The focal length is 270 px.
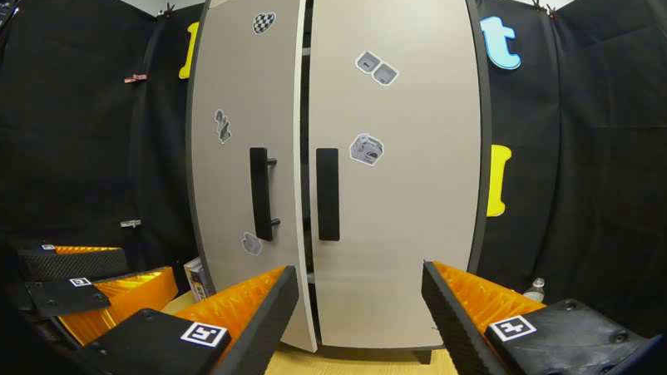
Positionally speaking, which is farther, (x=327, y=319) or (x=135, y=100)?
(x=135, y=100)

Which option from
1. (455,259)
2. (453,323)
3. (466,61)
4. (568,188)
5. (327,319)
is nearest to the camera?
(453,323)

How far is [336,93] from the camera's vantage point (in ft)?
1.234

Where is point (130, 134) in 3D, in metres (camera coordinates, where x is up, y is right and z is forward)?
(0.331, -1.375, 1.372)

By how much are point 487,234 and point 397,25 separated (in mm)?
984

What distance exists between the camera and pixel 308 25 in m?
0.360

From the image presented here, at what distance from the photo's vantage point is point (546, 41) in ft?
2.434

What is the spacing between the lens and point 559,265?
801 mm

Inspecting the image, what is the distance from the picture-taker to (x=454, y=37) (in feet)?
1.050

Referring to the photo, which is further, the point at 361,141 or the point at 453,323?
the point at 361,141

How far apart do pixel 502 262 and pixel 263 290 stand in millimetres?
1207

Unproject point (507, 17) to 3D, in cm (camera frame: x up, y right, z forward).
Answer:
(83.7, 78.1, 76.2)

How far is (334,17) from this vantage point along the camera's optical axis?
35.0 cm

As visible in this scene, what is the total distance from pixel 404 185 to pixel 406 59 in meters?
0.217

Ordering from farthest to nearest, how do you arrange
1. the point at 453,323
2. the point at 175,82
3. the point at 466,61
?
the point at 175,82, the point at 466,61, the point at 453,323

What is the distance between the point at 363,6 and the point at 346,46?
0.093 metres

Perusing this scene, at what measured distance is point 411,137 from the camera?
369 millimetres

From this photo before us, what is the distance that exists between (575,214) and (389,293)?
92.0cm

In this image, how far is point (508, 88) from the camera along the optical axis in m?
0.835

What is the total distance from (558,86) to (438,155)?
1.021 meters

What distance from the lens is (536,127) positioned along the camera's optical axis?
843mm

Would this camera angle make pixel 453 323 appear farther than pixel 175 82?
No

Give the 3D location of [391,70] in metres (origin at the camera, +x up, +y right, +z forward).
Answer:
(0.196, 0.085, 0.353)
